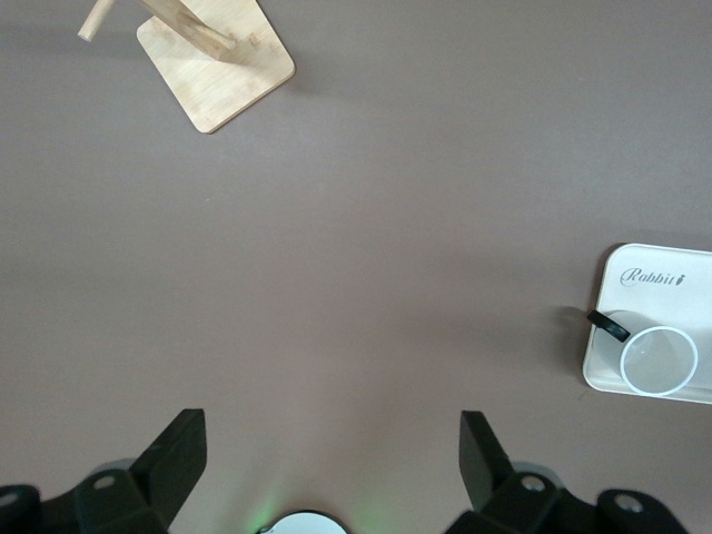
So how far away from us is point 451,484 in this picture (mm)?
Answer: 682 mm
Give the 3D distance separating the tray at 678,307 and the cup at 660,362. Use mm.
Answer: 109 mm
What's the straight distance from point 230,140 over to point 451,484 (mm)?
Answer: 620 mm
Distance of point 334,186 relative to point 130,238 (mm)?
Answer: 312 mm
I'd like to know the distance between point 372,325 and point 388,199. Use mm.
Answer: 185 mm
What's the distance to point 130,238 from the camera position (mm)?
Answer: 634 mm
How far does the camera sit from the cup at 660,362 (mm)?
Answer: 558 mm
